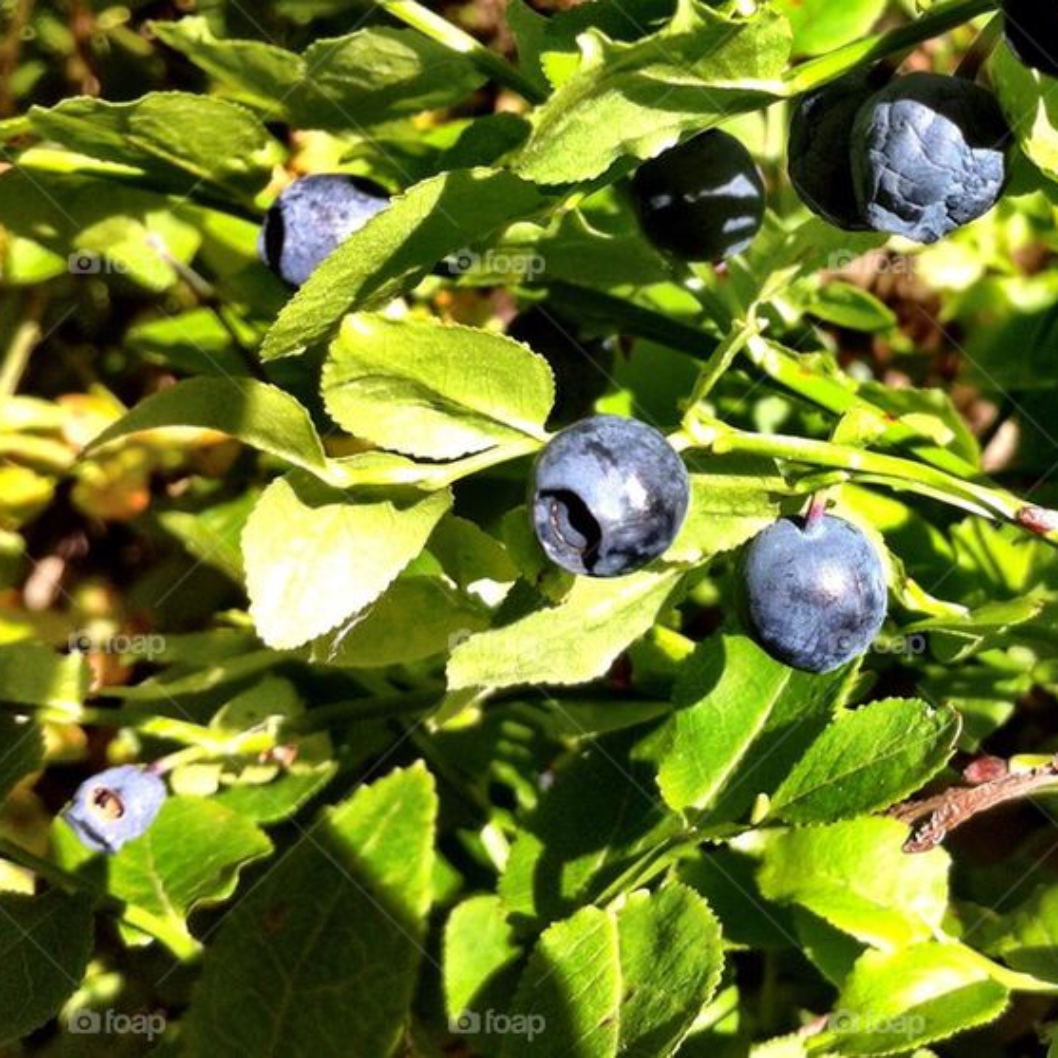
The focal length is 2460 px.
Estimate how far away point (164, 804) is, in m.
0.150
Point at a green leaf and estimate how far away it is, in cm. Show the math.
Pixel: (329, 75)
Opposite edges: (151, 29), (477, 86)
Span in the image = sqrt((477 - 151)^2 + (86 - 29)^2) = 331 px
Physical span ≈ 1.8 cm
Depth = focal length * physical span / span in the image = 2460 * 1.8 / 331 = 13.4 cm
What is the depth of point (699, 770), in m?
0.141
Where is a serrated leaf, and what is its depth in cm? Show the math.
Pixel: (403, 249)
Opposite edges: (263, 348), (517, 177)
Span in the image = sqrt((517 - 263)^2 + (348 - 177)^2) = 306 px
Physical span ≈ 1.4 cm
Depth = focal length * physical span / span in the image = 2460 * 1.4 / 306 = 11.3 cm
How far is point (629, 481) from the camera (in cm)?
11.1
